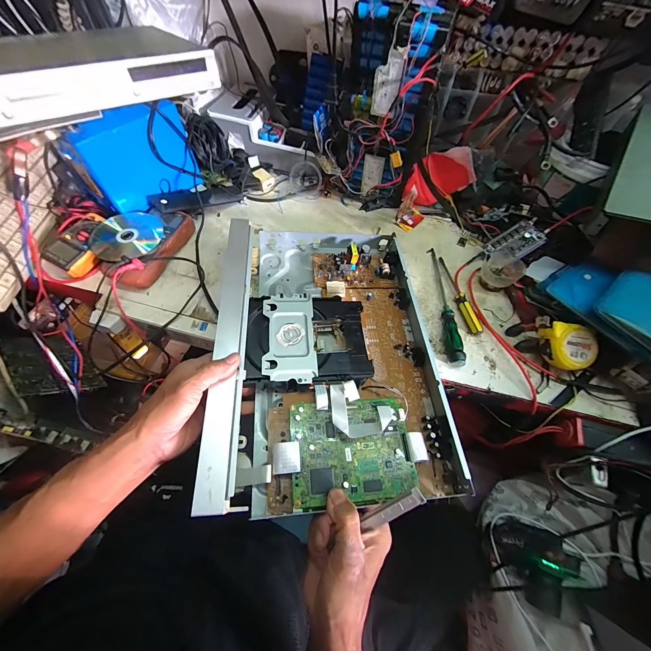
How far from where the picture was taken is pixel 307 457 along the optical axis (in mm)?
332

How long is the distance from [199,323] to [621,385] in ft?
2.105

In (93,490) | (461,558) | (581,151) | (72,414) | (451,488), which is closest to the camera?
(93,490)

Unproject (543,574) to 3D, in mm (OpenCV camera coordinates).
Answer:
(323, 369, 427)

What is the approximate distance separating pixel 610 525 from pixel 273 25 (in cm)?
106.4

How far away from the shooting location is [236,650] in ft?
1.032

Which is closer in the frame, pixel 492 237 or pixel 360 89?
pixel 360 89

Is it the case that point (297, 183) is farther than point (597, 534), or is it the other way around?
point (297, 183)

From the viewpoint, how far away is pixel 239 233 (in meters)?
0.468

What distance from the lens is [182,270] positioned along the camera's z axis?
52.2 cm

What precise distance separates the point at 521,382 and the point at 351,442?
27.7cm

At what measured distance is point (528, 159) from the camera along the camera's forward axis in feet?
1.978

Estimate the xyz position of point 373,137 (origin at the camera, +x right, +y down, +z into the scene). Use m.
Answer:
(0.086, -0.336, 0.515)

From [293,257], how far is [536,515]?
1.955 feet

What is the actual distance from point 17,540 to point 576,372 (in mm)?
698

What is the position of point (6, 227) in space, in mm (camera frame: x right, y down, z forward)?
(-514, -157, 464)

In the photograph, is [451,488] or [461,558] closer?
[451,488]

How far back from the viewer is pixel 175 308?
47.7 centimetres

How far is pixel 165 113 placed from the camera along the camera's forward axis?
499 millimetres

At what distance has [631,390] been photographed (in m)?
0.413

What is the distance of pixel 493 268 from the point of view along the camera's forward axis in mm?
526

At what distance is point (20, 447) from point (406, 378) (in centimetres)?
86.7

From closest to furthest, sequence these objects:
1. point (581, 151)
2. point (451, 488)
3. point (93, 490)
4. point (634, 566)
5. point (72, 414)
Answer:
point (93, 490)
point (451, 488)
point (634, 566)
point (581, 151)
point (72, 414)
